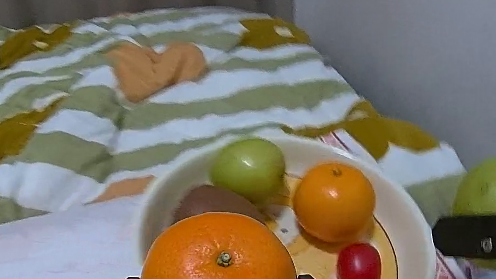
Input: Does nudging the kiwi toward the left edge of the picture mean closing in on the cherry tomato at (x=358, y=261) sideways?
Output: No
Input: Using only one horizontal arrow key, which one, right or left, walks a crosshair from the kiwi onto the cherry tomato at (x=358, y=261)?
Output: Right
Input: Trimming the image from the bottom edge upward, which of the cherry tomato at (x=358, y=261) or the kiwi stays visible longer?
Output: The kiwi
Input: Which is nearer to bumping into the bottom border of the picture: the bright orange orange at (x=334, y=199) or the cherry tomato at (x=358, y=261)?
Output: The cherry tomato
